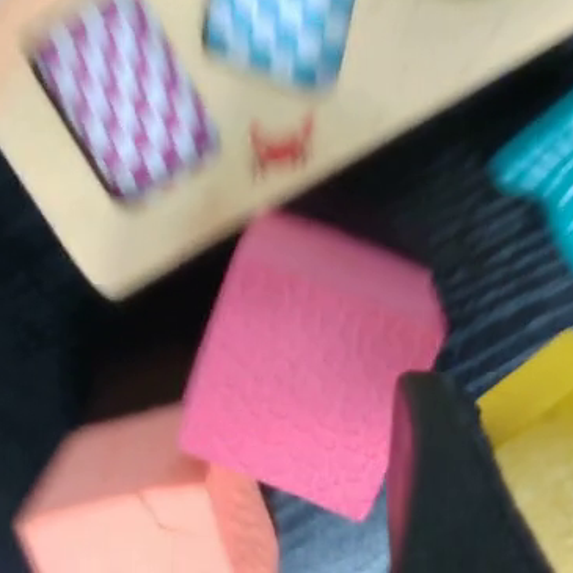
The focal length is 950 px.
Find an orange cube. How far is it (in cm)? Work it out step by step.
Position in the image: (121, 503)
Edge pixels: (35, 489), (258, 489)
Size in the image = 258 − 35 = 223 px
True size ≈ 4.4 cm
Depth = focal length × true size / size in the image = 950 × 4.4 / 223 = 18.7 cm
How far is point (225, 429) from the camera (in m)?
0.165
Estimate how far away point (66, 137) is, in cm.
18.5
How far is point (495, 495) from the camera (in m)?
0.084
